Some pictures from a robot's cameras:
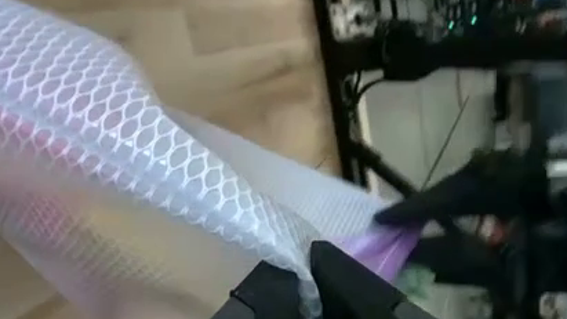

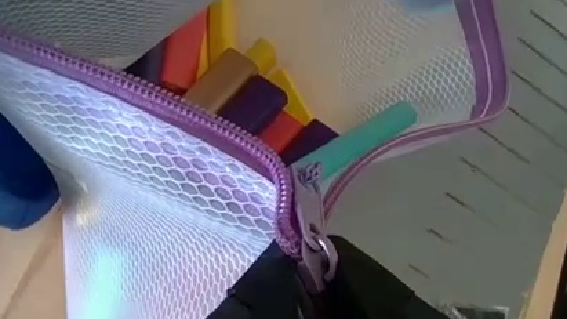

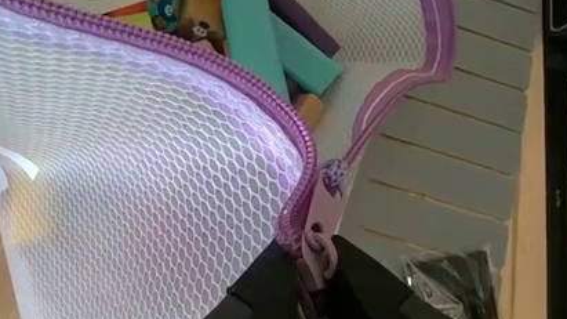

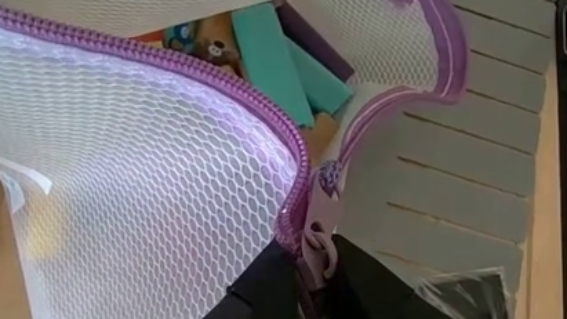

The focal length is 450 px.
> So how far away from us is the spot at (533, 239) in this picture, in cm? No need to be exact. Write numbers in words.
Thirty-one centimetres
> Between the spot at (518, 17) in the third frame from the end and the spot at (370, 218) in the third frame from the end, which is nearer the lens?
The spot at (370, 218) in the third frame from the end
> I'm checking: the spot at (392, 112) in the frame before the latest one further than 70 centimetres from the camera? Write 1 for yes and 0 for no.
0
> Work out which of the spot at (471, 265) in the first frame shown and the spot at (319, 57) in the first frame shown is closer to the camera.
The spot at (471, 265) in the first frame shown
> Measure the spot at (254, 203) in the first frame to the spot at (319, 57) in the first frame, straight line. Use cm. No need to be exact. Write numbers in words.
Sixty-three centimetres
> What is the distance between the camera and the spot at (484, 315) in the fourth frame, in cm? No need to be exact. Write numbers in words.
Twenty-nine centimetres
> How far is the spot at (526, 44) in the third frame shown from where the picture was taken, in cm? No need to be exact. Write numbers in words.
Thirty-five centimetres
